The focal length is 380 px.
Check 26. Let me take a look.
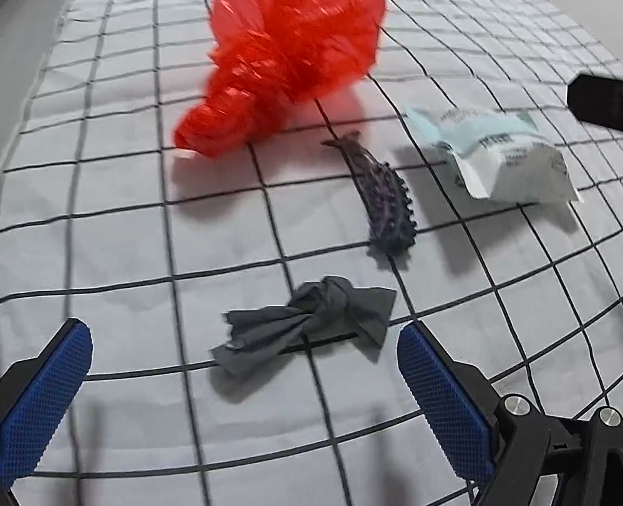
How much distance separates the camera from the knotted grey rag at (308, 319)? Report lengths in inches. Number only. 5.5
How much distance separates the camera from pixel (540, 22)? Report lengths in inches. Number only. 15.1
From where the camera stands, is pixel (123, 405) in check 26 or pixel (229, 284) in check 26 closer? pixel (123, 405) in check 26
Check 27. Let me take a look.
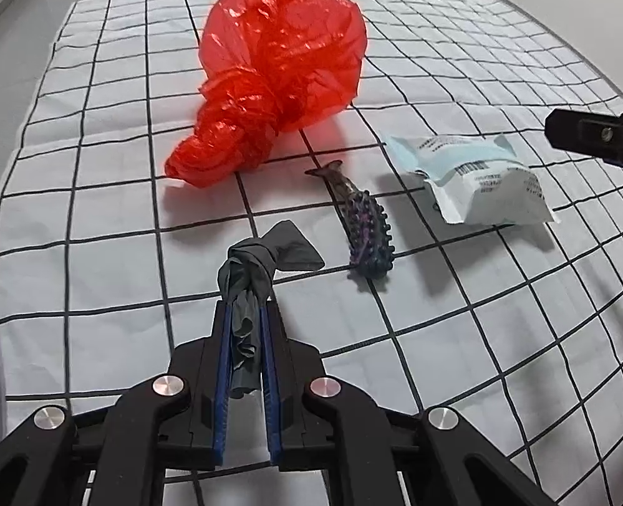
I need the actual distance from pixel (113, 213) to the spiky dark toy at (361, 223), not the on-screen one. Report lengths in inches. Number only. 5.0
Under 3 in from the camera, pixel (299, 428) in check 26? no
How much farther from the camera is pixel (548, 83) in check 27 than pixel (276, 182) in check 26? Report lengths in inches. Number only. 6.9
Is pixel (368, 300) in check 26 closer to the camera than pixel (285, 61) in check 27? yes
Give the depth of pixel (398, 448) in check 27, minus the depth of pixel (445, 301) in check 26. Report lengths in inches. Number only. -3.6
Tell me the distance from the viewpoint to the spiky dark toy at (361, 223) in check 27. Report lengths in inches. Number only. 7.4
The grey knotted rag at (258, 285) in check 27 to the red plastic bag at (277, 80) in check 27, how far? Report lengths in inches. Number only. 4.5
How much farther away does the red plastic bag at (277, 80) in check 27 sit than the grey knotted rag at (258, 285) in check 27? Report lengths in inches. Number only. 2.3
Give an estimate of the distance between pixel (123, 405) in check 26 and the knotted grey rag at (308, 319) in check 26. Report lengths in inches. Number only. 3.0
